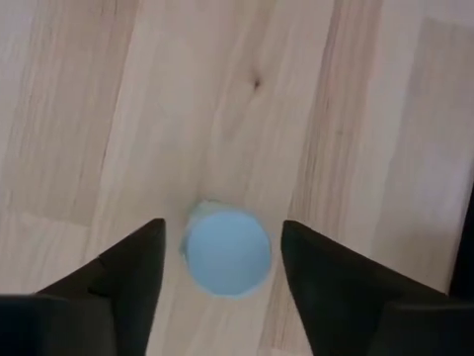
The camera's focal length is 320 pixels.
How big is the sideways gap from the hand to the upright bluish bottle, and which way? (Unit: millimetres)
left 1 millimeter
